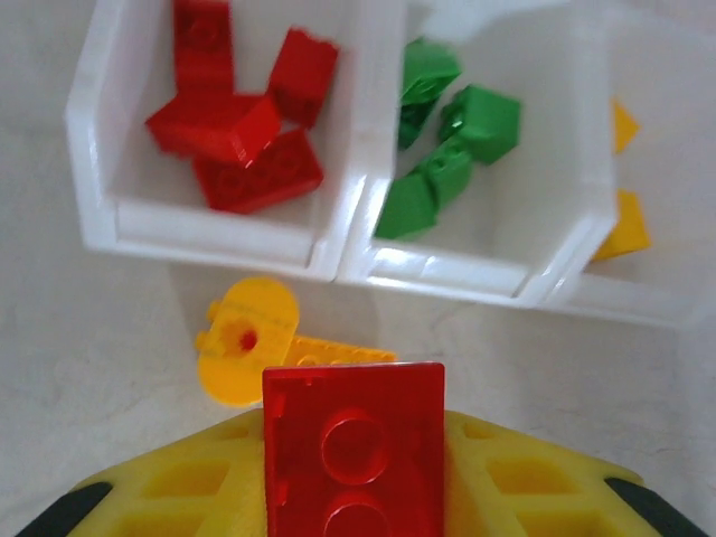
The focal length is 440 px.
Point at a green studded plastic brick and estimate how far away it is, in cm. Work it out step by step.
Position in the image: (481, 116)
Edges: (442, 110), (518, 138)
Apparent size = √((518 − 442)² + (138 − 110)²) = 81 px
True size ≈ 5.1 cm
Depth = focal length × true size / apparent size = 440 × 5.1 / 81 = 27.7 cm
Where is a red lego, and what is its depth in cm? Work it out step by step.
Position in the image: (354, 435)
Edges: (265, 450), (443, 450)
Apparent size = 443 − 265 = 178 px
True size ≈ 3.0 cm
Depth = focal length × true size / apparent size = 440 × 3.0 / 178 = 7.4 cm
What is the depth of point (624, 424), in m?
0.29
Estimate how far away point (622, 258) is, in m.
0.32
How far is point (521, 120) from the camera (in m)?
0.28
